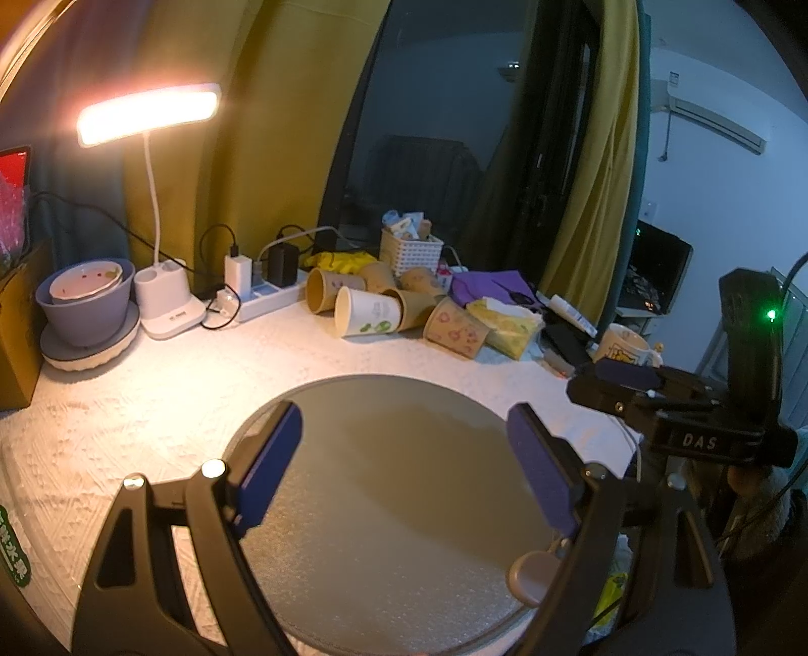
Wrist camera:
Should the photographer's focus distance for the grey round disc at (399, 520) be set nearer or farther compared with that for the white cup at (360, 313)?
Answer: Nearer.
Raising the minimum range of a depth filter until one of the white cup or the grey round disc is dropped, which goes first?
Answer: The grey round disc.
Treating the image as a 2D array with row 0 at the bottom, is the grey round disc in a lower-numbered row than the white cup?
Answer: Yes.
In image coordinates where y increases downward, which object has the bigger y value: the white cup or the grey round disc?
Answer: The grey round disc.
